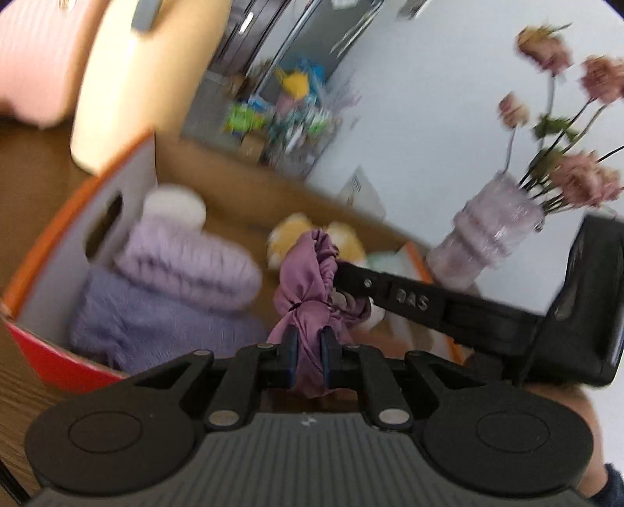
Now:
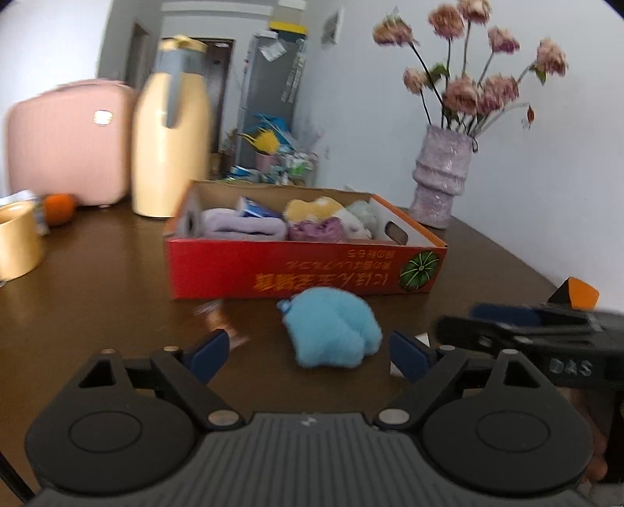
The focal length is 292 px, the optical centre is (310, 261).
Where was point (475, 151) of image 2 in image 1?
[537, 230]
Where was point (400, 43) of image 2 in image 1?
[546, 67]
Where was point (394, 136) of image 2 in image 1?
[437, 144]
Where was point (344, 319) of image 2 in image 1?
out of view
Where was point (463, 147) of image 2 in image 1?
[530, 222]
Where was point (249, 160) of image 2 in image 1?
[271, 96]
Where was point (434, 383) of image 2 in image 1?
on the gripper
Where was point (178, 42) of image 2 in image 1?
out of view
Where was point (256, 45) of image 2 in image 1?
out of view
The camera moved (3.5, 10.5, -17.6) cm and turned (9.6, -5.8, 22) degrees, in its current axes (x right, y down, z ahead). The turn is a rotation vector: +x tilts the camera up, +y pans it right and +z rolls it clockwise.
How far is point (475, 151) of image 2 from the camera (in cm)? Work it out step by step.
Match in image 1: (537, 230)
Lens distortion: too large to triangulate
Depth by eye ≈ 57.0 cm
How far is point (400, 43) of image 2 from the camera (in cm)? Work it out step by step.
Match in image 1: (546, 67)
Lens distortion: too large to triangulate
Depth by eye ≈ 37.7 cm
